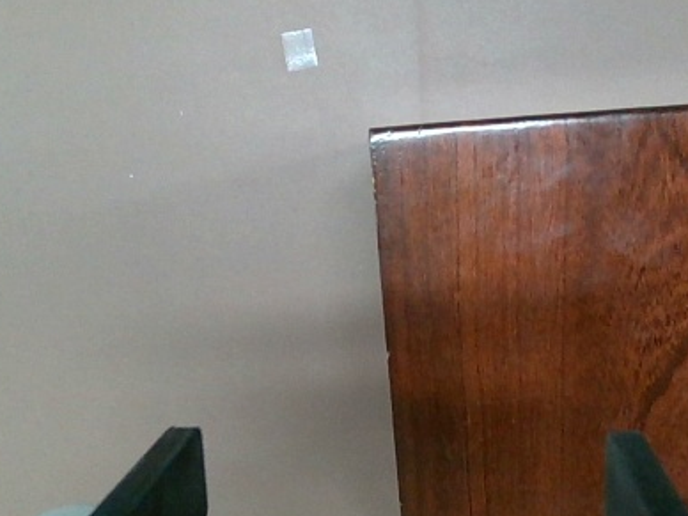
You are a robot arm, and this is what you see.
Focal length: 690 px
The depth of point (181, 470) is 5.8 in.
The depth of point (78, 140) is 21.9 in.
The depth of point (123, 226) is 22.2 in.
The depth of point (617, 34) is 20.1 in.
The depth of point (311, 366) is 22.3 in.
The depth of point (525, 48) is 20.4 in.
